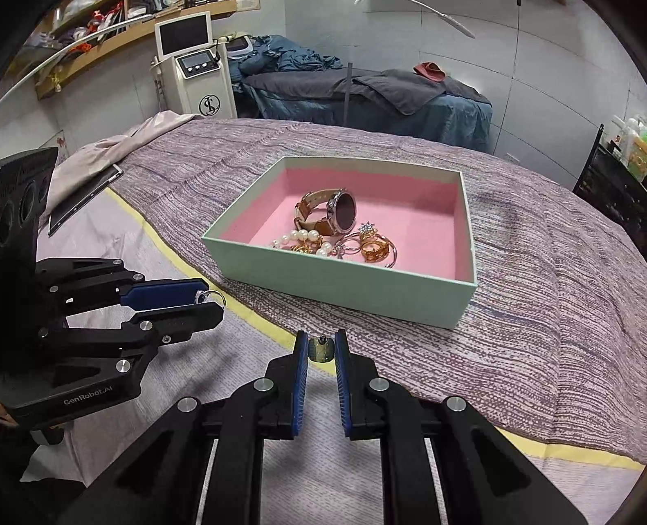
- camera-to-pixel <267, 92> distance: 1.274 metres
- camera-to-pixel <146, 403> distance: 0.126 metres
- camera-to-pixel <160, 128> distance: 0.558 metres
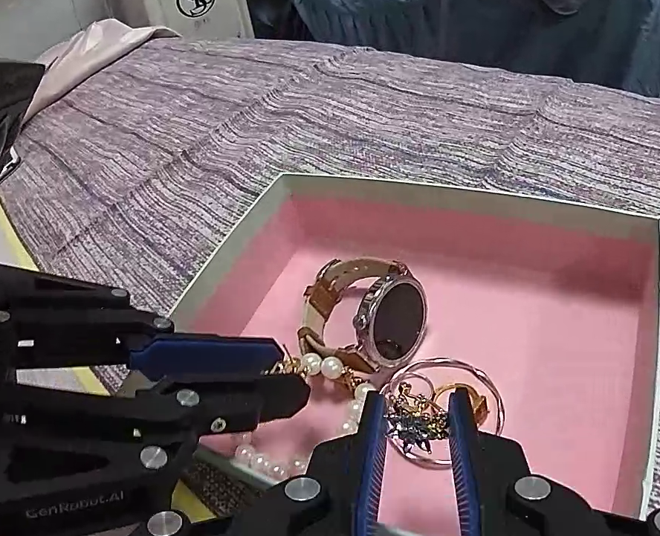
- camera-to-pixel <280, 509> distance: 0.075 metres
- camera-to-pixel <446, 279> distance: 0.228 metres
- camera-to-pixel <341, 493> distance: 0.082 metres
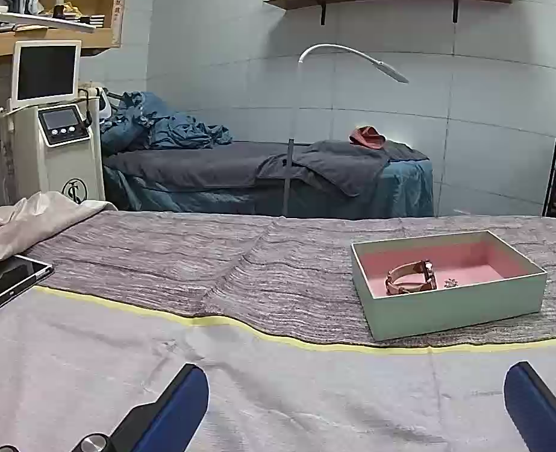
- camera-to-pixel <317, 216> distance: 1.125 metres
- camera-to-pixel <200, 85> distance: 2.363 metres
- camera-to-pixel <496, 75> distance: 1.270 metres
